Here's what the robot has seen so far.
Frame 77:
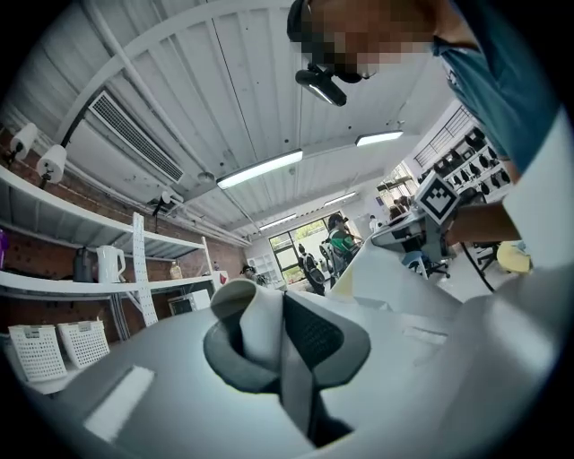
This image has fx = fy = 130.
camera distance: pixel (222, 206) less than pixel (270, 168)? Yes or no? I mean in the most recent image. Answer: no
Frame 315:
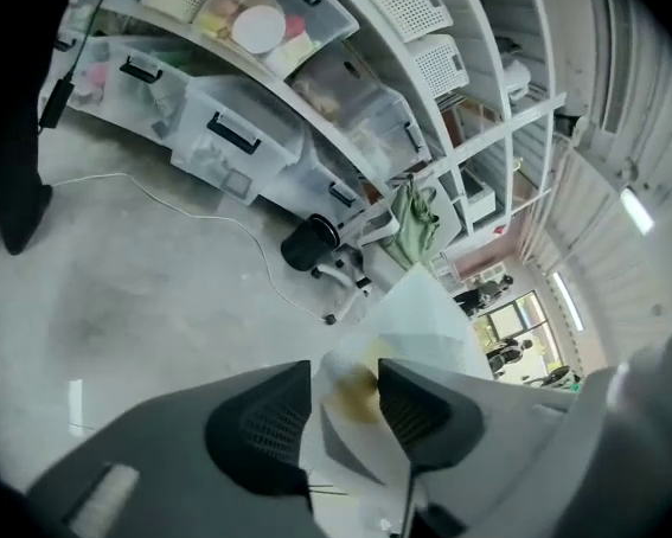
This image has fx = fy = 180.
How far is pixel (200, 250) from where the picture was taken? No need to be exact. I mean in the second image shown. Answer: approximately 2 ft
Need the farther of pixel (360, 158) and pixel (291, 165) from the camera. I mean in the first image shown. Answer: pixel (360, 158)
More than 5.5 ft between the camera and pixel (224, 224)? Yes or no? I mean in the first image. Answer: yes
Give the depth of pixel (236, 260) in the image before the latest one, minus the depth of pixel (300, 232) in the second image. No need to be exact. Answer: 11 ft
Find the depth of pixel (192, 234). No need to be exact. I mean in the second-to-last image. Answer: approximately 8 ft
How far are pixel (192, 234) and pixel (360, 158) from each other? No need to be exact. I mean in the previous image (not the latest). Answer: approximately 14 ft
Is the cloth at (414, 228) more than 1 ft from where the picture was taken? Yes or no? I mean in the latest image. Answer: yes
